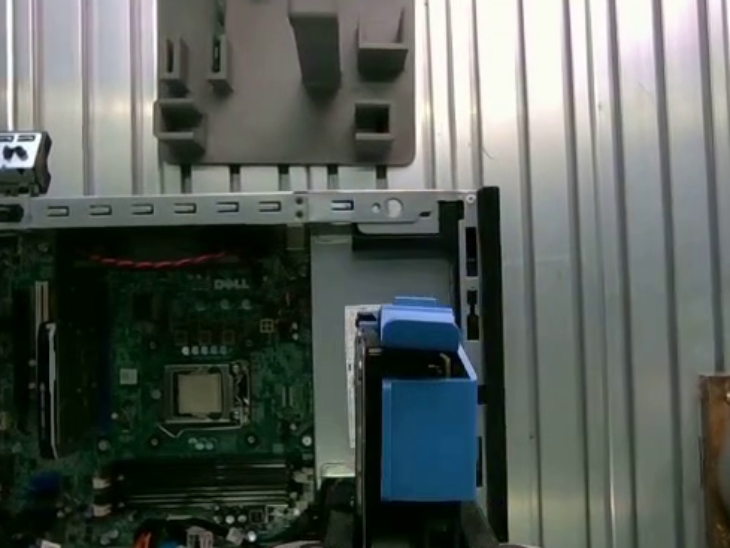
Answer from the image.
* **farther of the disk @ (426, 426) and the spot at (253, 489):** spot at (253, 489)
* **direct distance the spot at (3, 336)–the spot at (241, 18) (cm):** 31.2
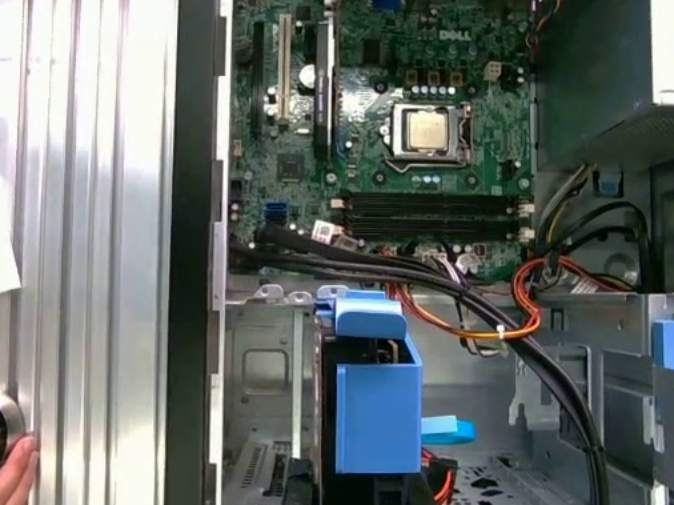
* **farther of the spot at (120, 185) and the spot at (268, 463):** spot at (120, 185)
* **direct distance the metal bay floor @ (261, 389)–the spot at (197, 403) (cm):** 17.2
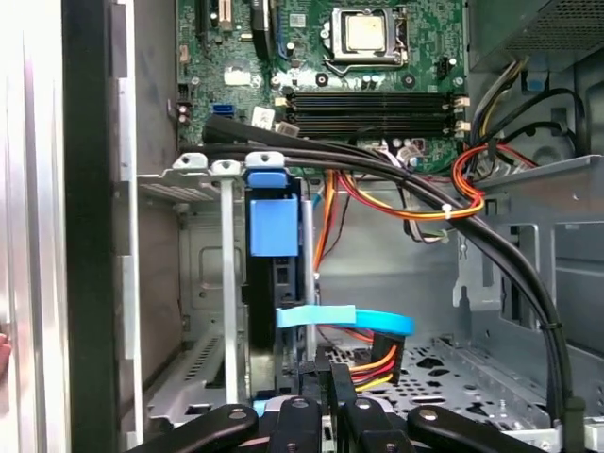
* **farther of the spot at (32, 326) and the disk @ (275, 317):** spot at (32, 326)
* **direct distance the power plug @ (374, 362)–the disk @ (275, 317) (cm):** 5.7
